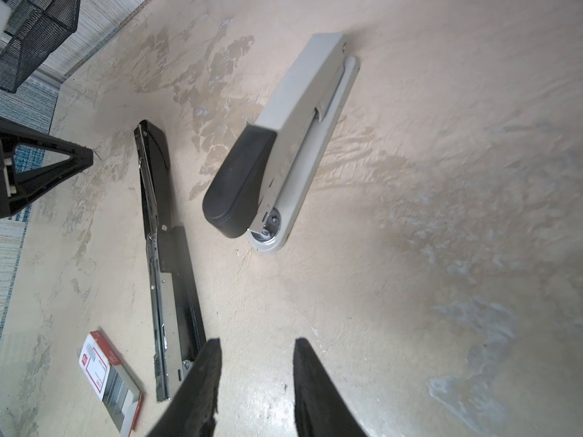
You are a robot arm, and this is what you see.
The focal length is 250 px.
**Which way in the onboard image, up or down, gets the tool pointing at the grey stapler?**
up

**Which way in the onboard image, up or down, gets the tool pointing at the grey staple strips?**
down

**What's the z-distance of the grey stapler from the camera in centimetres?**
15.5

